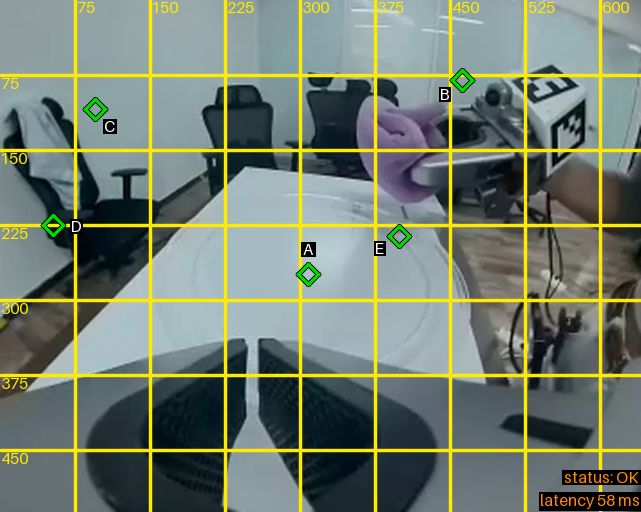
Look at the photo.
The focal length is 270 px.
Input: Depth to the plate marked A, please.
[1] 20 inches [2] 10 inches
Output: [2]
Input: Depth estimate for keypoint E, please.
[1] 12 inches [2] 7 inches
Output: [1]
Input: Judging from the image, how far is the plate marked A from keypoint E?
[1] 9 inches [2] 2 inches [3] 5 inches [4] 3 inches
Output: [3]
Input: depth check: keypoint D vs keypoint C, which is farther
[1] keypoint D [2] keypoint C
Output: [2]
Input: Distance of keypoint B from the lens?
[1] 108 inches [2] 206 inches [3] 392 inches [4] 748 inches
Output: [1]
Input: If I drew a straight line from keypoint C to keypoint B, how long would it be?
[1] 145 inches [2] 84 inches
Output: [1]
